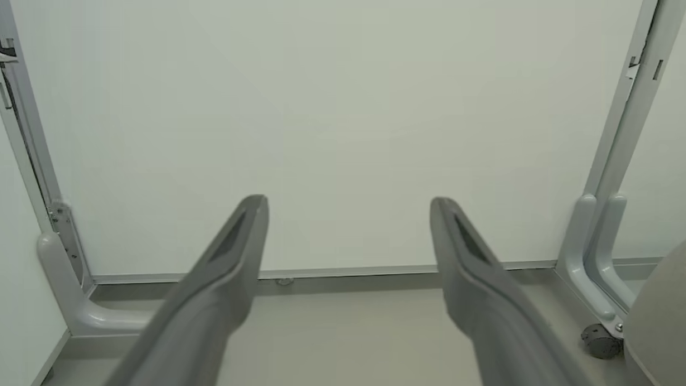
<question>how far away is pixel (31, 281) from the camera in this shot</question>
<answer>54.1 cm.</answer>
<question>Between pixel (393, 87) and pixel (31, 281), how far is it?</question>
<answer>Just about 59.7 cm.</answer>
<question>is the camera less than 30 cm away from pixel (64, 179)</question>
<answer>no</answer>
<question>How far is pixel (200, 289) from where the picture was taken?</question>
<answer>About 7.6 cm from the camera.</answer>
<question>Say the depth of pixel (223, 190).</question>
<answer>Depth: 69.6 cm.</answer>
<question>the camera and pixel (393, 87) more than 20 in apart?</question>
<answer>yes</answer>
